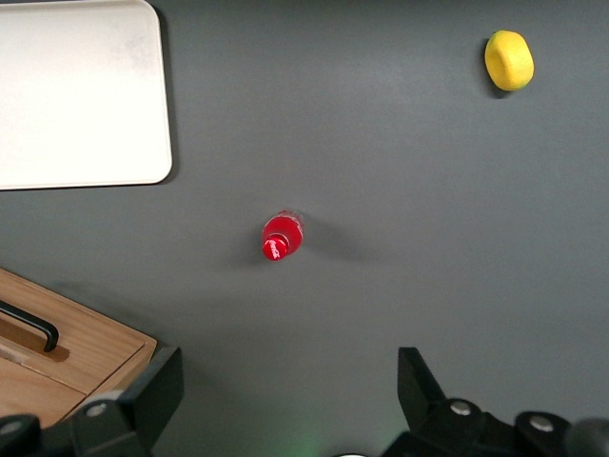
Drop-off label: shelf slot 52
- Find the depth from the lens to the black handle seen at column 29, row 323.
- About 49.0 cm.
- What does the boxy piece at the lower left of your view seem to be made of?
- It seems to be made of wood.
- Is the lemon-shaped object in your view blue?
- No, the lemon-shaped object is yellow.
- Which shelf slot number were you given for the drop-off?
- The drop-off is shelf slot 52.
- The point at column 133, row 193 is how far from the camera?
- About 58.8 cm.
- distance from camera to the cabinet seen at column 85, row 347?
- About 53.2 cm.
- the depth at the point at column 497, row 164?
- About 57.1 cm.
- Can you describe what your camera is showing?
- Looking down at a grey surface, I see a small red bottle, a yellow lemon-like object, part of a white tray, a wooden box-like piece with a handle, and black gripper parts along the bottom edge.
